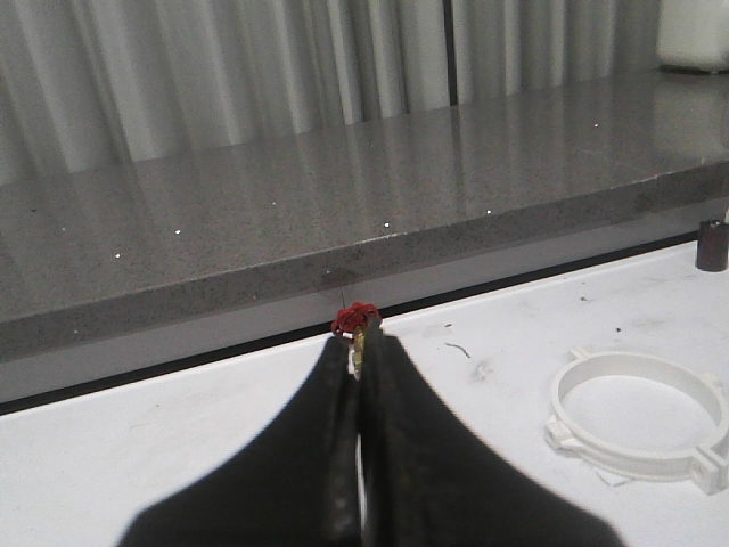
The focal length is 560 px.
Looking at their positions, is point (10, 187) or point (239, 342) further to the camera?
point (10, 187)

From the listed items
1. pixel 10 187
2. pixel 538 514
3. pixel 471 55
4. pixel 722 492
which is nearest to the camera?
pixel 538 514

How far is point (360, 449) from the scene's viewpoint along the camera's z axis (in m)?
0.104

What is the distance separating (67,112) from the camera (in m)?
1.041

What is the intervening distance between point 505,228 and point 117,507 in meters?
0.444

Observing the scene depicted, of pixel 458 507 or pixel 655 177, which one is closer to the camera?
pixel 458 507

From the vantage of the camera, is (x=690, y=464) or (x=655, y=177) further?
(x=655, y=177)

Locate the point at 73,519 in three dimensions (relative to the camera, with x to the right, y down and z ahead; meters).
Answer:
(-0.215, 0.199, 0.414)

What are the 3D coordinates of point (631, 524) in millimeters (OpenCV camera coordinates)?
(164, 171, 348)

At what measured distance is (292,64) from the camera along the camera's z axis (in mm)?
1083

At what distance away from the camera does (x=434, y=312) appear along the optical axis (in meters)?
0.618

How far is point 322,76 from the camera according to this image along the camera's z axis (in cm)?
115.0

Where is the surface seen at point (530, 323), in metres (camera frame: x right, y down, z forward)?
(0.169, 0.077, 0.573)

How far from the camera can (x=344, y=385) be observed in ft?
0.344

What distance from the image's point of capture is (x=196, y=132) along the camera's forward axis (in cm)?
112.6

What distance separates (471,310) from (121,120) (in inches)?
31.53

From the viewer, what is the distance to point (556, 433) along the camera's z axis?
0.409m

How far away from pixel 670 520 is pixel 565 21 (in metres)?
1.111

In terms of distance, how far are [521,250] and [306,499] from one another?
60.2 cm

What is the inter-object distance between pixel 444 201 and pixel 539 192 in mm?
108

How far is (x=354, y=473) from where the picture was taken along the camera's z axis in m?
0.084

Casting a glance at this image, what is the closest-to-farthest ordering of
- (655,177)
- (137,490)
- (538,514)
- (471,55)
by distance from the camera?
(538,514) < (137,490) < (655,177) < (471,55)

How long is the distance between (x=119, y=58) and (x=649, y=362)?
3.186ft
